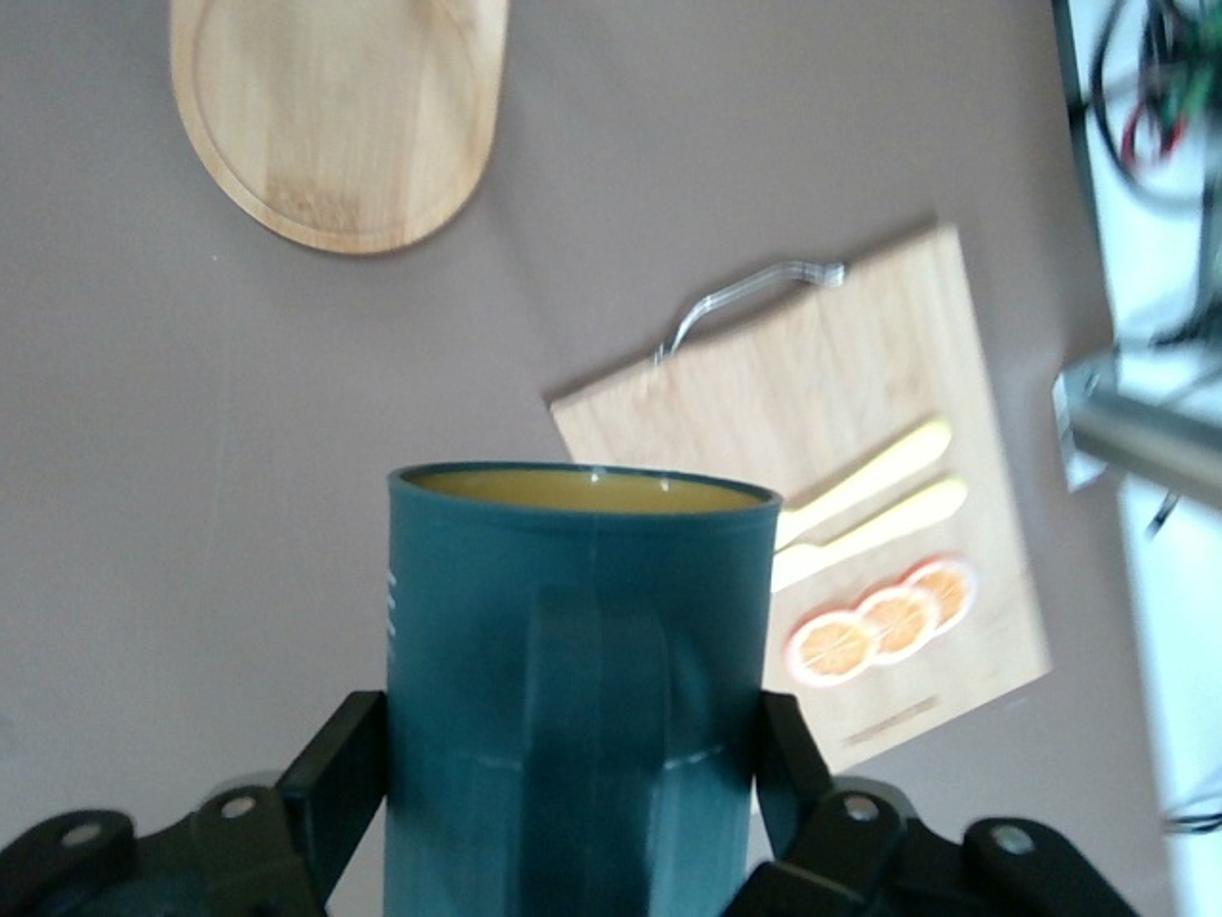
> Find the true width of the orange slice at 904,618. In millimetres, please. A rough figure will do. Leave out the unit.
42
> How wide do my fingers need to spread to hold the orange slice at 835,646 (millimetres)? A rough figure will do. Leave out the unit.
58
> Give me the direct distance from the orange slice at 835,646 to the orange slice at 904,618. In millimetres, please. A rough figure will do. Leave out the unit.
48
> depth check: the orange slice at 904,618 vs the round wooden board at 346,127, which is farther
orange slice
